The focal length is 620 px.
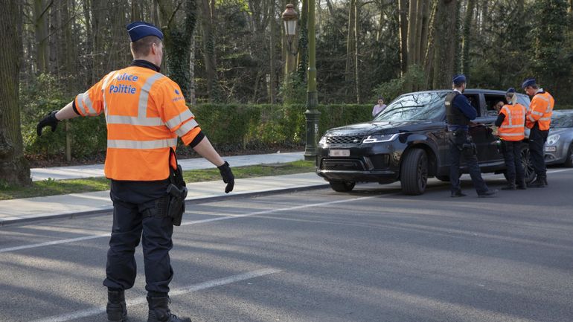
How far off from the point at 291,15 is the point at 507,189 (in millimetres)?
9491

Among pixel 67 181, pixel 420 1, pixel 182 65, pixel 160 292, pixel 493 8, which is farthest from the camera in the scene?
pixel 493 8

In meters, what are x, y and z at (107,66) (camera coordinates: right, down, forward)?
(-8.71, -4.60, 30.31)

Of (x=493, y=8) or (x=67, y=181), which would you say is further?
(x=493, y=8)

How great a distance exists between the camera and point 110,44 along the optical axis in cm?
3209

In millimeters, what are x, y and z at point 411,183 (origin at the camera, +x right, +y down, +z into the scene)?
(2072, 369, 10297)

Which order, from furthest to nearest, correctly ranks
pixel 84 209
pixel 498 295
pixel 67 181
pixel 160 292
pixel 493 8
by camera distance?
pixel 493 8, pixel 67 181, pixel 84 209, pixel 498 295, pixel 160 292

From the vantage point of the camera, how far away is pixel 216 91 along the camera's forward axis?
3216cm

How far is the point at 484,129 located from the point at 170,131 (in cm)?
872

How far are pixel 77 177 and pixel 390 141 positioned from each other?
6.67 meters

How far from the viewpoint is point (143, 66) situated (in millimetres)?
4133

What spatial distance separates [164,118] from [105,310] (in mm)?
1547

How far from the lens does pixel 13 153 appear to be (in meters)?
10.8

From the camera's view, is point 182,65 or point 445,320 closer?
point 445,320

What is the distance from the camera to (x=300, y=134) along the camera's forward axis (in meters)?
22.0

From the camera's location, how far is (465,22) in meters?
37.2

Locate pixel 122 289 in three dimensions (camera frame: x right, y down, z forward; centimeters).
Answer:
(-110, 87, 419)

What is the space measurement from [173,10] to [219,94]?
11.6 meters

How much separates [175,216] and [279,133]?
17.4 meters

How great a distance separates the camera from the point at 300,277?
5.41 m

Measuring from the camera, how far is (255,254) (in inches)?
246

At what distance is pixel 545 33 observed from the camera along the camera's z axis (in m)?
41.2
